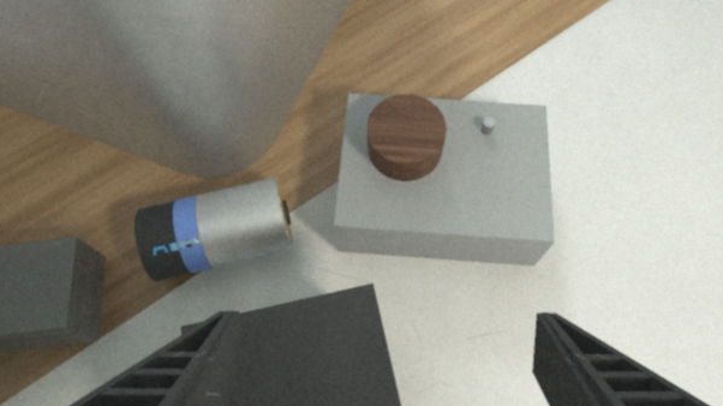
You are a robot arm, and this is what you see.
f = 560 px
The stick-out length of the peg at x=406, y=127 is 0.7 in.
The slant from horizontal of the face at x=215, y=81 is 90°.
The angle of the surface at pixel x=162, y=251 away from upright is 52°.
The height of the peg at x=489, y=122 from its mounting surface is 0.3 in.
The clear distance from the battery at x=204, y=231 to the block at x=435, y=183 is 0.8 in.
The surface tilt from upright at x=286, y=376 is 90°.
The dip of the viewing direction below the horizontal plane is 67°.
